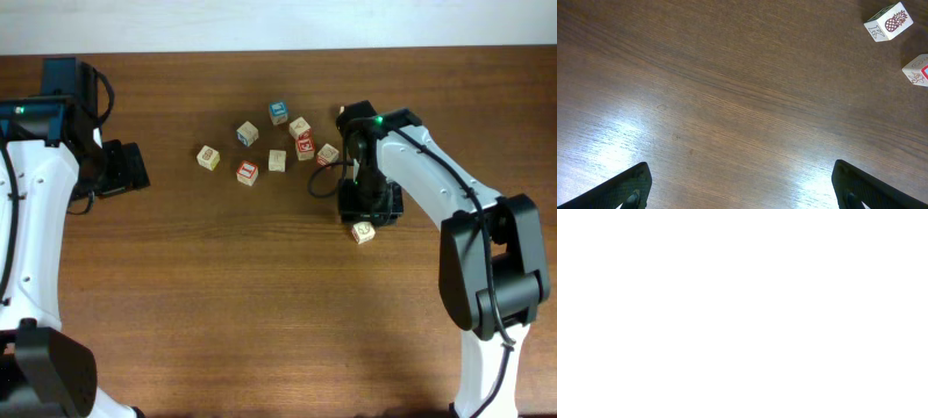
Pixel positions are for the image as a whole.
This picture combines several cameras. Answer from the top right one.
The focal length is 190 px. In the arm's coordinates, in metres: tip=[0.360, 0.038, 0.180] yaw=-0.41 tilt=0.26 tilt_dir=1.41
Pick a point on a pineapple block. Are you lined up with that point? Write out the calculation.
Pineapple block: at (888, 22)
Where the gripper would land: (751, 101)
Error right in the image ≈ 0.160 m
Error up in the image ≈ 0.102 m
Image right, in the arm's axes = (cos(yaw), sin(yaw)) = (cos(-0.41), sin(-0.41)) = (0.917, -0.399)
Image up, in the arm's axes = (-sin(yaw), cos(yaw)) = (0.399, 0.917)
Move = error right · image right + error up · image up = 0.160 · (0.917, -0.399) + 0.102 · (0.399, 0.917) = (0.187, 0.030) m
New position = tip + move = (0.360, 0.038) + (0.187, 0.030) = (0.547, 0.068) m
Distance to move = √(0.187² + 0.030²) = 0.189 m
Lined up (within 0.02 m)? 0.189 ≥ 0.02, so no
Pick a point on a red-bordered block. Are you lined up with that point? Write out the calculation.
Red-bordered block: at (917, 70)
Where the gripper would land: (751, 101)
Error right in the image ≈ 0.208 m
Error up in the image ≈ 0.049 m
Image right, in the arm's axes = (cos(yaw), sin(yaw)) = (cos(-0.41), sin(-0.41)) = (0.917, -0.399)
Image up, in the arm's axes = (-sin(yaw), cos(yaw)) = (0.399, 0.917)
Move = error right · image right + error up · image up = 0.208 · (0.917, -0.399) + 0.049 · (0.399, 0.917) = (0.210, -0.038) m
New position = tip + move = (0.360, 0.038) + (0.210, -0.038) = (0.570, 0.000) m
Distance to move = √(0.210² + (-0.038)²) = 0.213 m
Lined up (within 0.02 m)? 0.213 ≥ 0.02, so no
